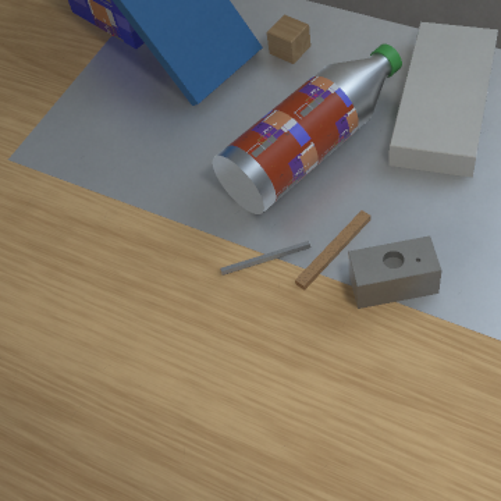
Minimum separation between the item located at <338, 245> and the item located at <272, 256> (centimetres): 1.2
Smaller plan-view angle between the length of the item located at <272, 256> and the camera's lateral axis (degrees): 16
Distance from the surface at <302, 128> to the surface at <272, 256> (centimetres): 11.6
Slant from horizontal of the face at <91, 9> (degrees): 90
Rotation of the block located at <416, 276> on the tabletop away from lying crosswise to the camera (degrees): 8
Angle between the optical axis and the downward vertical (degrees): 35
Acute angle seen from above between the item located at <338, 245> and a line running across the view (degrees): 48
